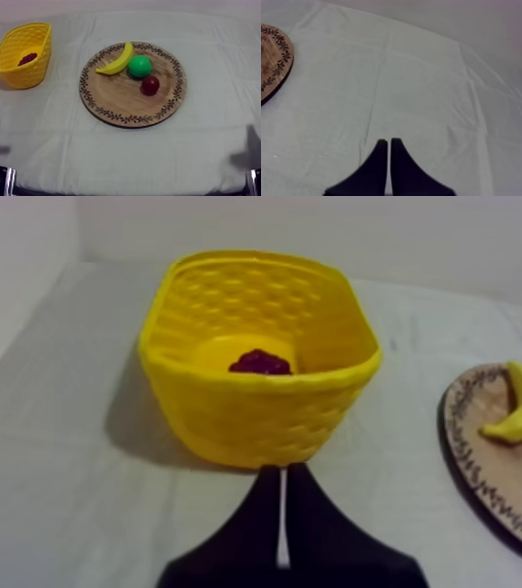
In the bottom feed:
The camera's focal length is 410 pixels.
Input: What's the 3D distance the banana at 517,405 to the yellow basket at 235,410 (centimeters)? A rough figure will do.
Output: 37 cm
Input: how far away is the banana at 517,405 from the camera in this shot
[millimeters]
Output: Its depth is about 430 mm.
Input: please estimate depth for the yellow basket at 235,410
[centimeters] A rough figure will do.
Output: Its depth is about 29 cm.
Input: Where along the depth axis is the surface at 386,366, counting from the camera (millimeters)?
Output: Depth: 491 mm.
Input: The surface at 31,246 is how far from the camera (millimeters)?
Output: The camera is 499 mm from the surface at 31,246.
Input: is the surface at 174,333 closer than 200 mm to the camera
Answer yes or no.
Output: no
